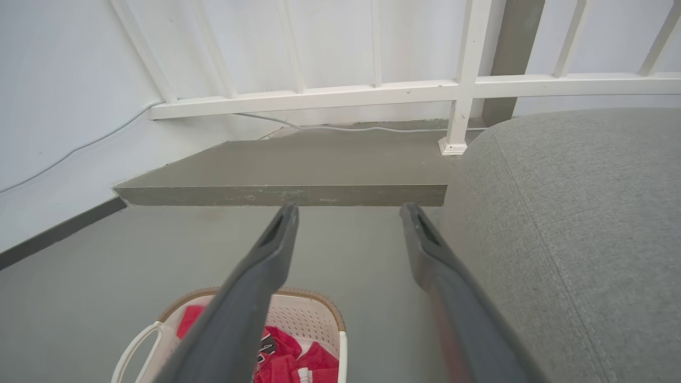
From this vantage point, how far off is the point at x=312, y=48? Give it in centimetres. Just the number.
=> 81.3
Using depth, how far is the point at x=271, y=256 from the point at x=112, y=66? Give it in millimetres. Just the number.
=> 864
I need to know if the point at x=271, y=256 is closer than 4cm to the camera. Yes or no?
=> No
